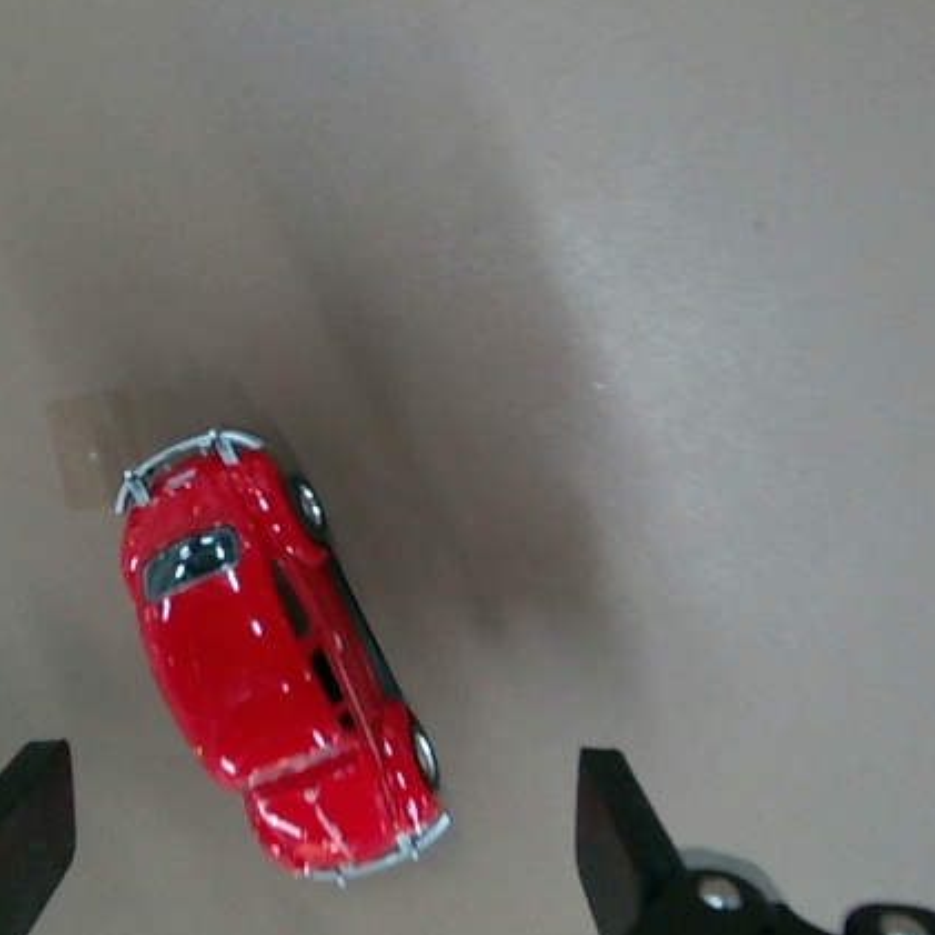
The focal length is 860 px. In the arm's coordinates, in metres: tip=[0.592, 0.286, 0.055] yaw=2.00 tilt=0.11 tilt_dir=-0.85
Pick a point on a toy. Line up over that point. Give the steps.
Toy: pixel (274, 674)
Where the gripper would land: (346, 727)
Error right in the image ~ -0.014 m
Error up in the image ~ 0.012 m
Image right, in the arm's axes = (cos(yaw), sin(yaw)) = (cos(2.00), sin(2.00)) = (-0.416, 0.909)
Image up, in the arm's axes = (-sin(yaw), cos(yaw)) = (-0.909, -0.416)
Move = error right * image right + error up * image up = -0.014 * (-0.416, 0.909) + 0.012 * (-0.909, -0.416) = (-0.005, -0.018) m
New position = tip + move = (0.592, 0.286) + (-0.005, -0.018) = (0.587, 0.268) m
Distance to move = sqrt((-0.005)**2 + (-0.018)**2) = 0.019 m
Lined up before moving (within 0.02 m)? 0.019 < 0.02, so yes
